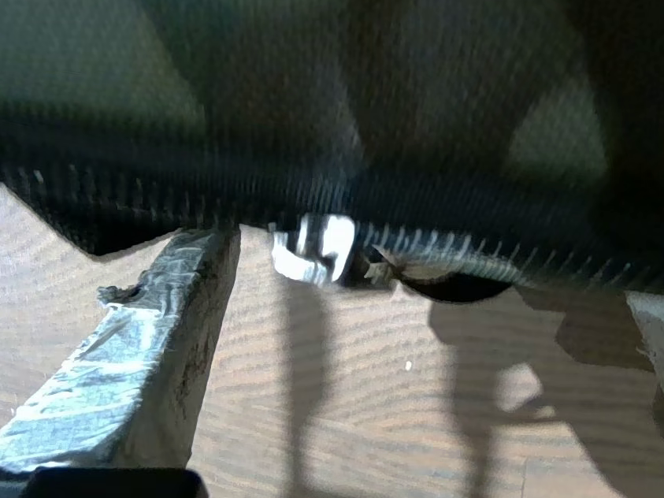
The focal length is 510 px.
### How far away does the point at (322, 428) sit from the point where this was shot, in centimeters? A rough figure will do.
27 centimeters

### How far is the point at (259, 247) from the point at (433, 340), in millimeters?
98 millimeters

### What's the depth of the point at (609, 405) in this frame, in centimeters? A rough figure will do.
21 centimeters

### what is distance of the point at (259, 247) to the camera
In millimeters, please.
262 millimeters

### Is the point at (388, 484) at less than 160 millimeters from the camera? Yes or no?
No

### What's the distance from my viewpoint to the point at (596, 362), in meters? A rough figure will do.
0.21 meters

